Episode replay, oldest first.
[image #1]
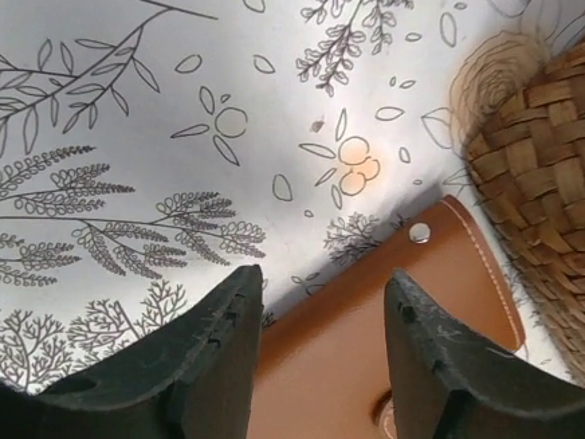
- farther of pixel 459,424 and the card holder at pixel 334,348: The card holder at pixel 334,348.
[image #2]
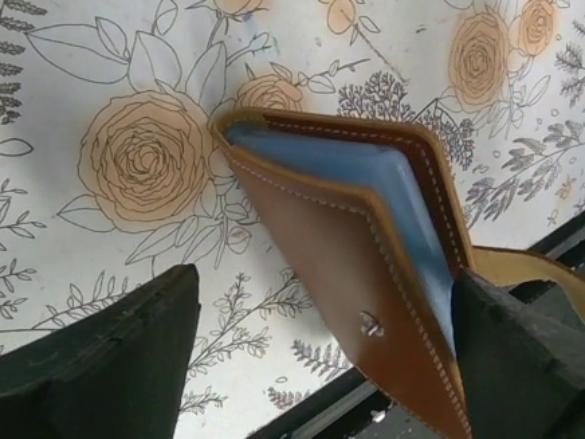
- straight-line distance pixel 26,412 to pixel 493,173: 24cm.
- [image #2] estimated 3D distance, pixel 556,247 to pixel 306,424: 18cm.
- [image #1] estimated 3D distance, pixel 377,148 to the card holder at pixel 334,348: 6cm.
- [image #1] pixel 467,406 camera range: 6cm.
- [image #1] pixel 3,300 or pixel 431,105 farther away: Pixel 431,105.
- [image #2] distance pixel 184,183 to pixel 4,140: 5cm.
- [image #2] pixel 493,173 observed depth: 26cm.
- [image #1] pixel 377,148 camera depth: 16cm.
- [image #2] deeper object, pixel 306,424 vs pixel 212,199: Pixel 306,424.
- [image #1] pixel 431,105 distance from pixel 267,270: 7cm.
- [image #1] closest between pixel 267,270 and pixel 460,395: Pixel 460,395.
